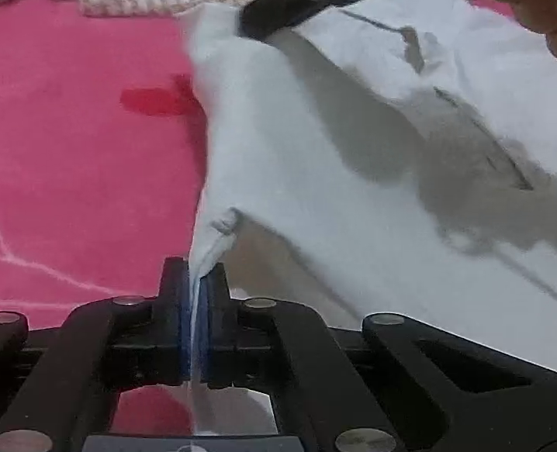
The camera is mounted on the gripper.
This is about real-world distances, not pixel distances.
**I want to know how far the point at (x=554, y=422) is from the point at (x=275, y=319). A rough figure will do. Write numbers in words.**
Five centimetres

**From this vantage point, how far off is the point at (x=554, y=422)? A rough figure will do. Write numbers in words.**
Seven centimetres

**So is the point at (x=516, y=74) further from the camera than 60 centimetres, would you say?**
No

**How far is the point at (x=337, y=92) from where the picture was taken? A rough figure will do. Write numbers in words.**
Twenty-four centimetres

